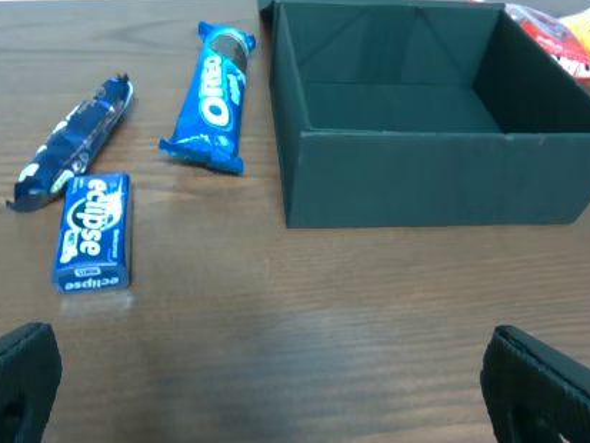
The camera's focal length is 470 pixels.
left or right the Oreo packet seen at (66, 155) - Left
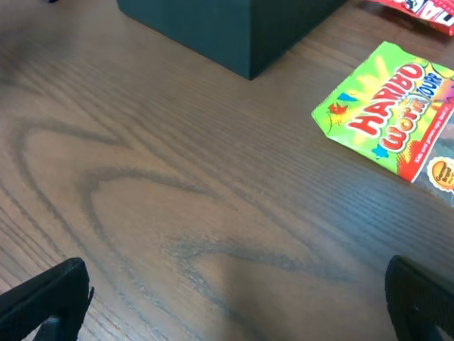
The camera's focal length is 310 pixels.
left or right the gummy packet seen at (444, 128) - Right
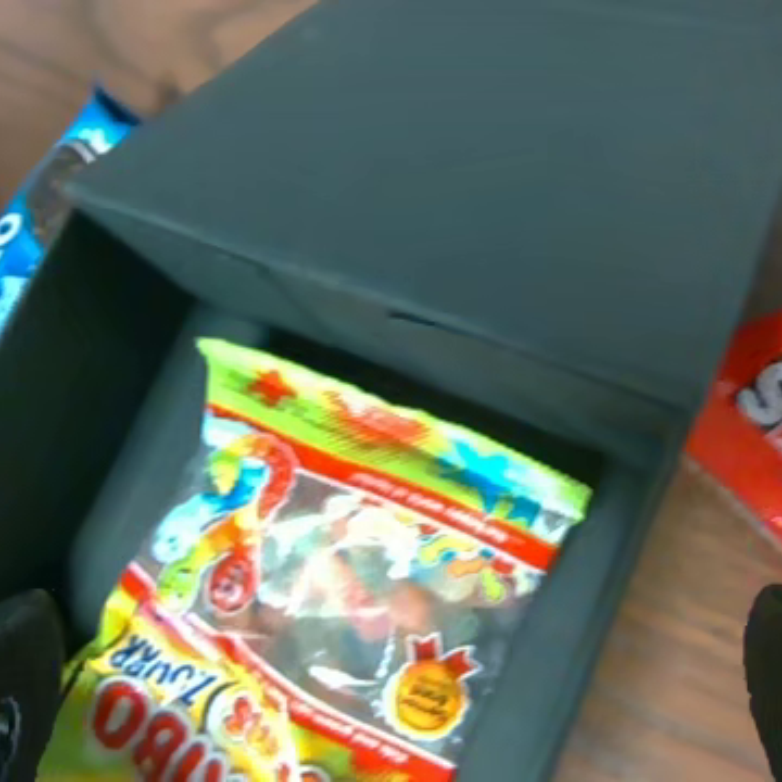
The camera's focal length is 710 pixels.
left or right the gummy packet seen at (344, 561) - Left
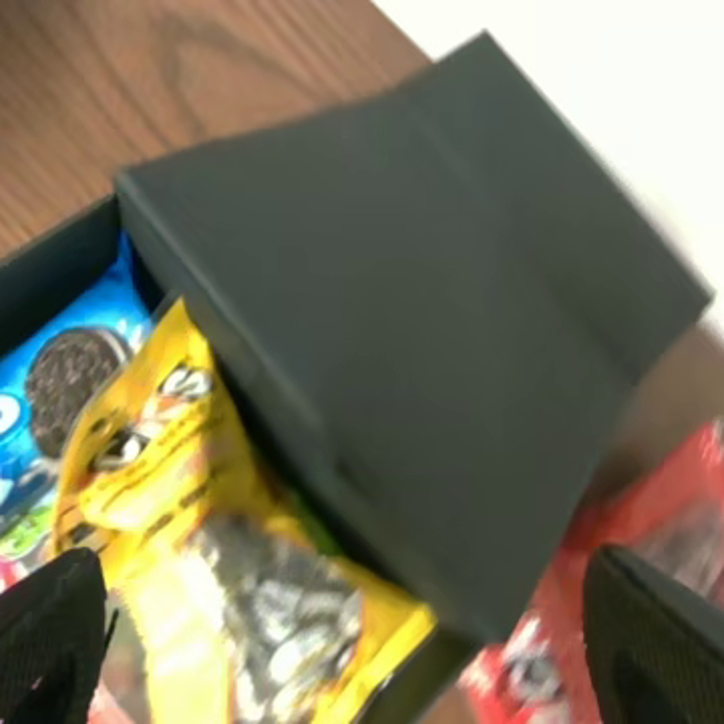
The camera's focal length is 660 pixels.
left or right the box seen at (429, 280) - Right
